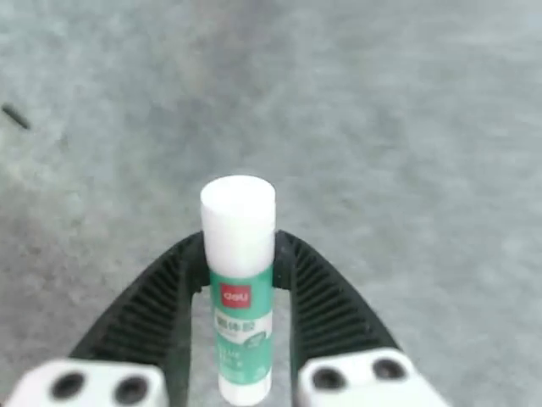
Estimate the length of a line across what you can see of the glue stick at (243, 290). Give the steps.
Actual size ≈ 2.0 cm
Endpoints: (211, 290), (272, 290)
Apparent size = 272 − 211 = 61 px
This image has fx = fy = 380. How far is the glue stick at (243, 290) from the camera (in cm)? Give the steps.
Depth = focal length × actual size / apparent size = 380 × 2.0 / 61 = 12.5 cm
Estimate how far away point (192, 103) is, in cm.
16.8
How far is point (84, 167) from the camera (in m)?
0.177
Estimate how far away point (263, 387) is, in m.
0.146
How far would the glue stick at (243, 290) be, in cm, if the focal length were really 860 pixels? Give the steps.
Depth = focal length × actual size / apparent size = 860 × 2.0 / 61 = 28.2 cm
